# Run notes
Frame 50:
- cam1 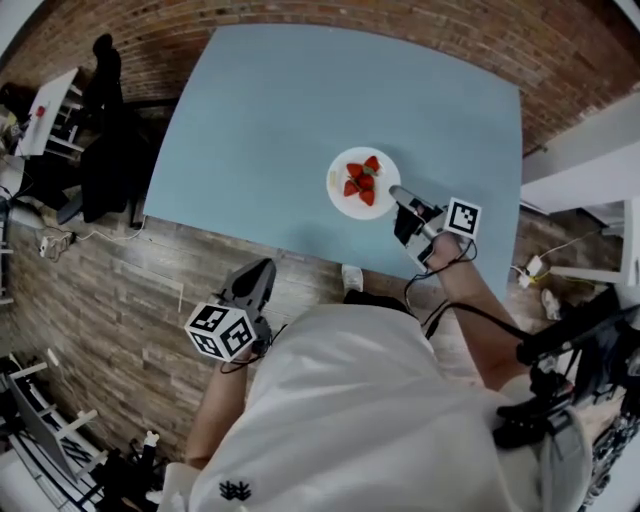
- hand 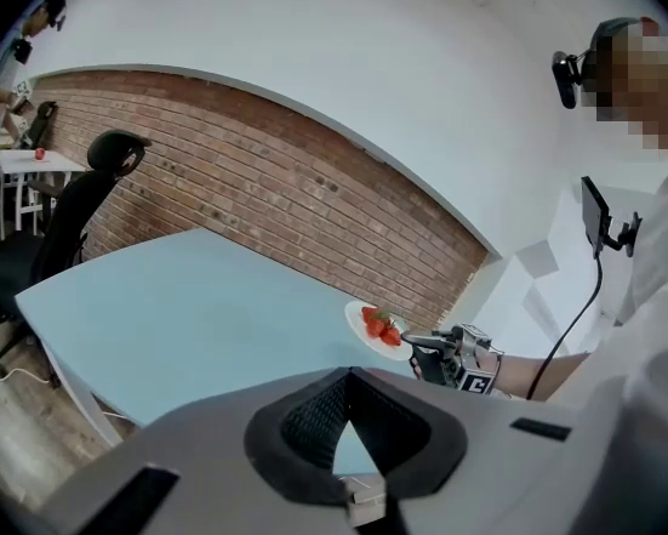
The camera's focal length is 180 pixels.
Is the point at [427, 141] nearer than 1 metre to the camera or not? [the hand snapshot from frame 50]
Yes
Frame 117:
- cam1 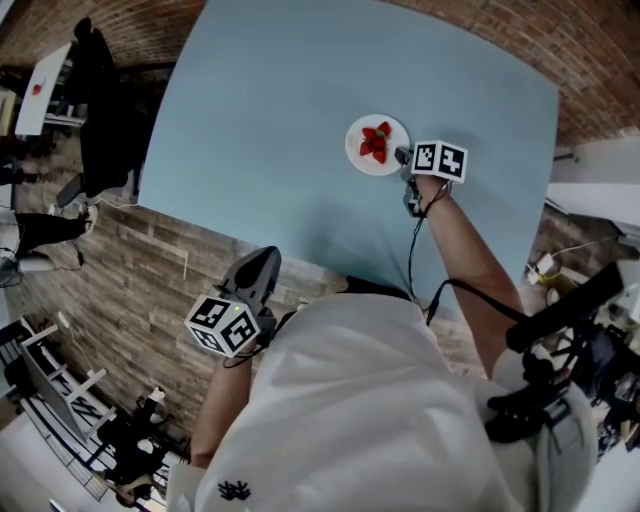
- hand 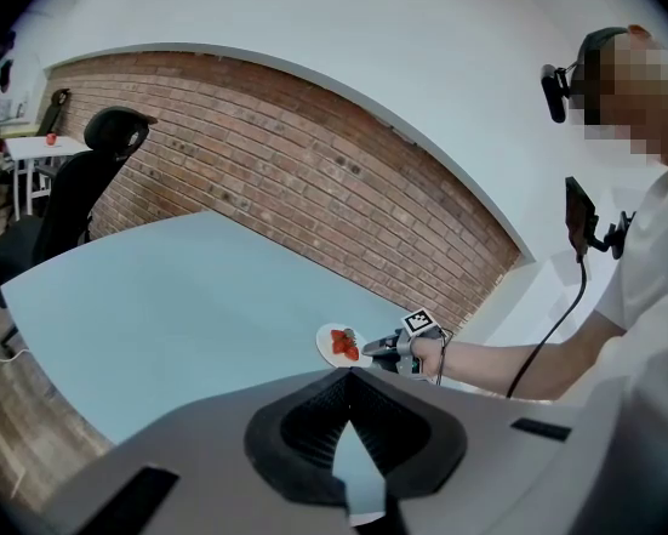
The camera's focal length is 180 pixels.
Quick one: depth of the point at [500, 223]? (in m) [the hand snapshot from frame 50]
~0.805 metres
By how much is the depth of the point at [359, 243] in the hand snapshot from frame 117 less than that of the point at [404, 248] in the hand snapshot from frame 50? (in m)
0.132 metres
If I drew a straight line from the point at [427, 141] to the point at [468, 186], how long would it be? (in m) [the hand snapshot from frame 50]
~0.305 metres
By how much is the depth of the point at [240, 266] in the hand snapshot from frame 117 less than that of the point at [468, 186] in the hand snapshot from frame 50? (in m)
0.212 metres
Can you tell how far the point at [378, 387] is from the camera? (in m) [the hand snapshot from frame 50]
~0.077 metres
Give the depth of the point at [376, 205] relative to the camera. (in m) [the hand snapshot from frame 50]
~0.881 metres
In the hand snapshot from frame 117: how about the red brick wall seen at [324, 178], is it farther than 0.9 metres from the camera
No
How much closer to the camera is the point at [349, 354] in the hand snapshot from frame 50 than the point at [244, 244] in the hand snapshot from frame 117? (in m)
0.156 metres
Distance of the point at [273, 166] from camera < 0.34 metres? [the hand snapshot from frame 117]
No
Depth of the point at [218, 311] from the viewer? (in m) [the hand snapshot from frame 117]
~0.349 metres
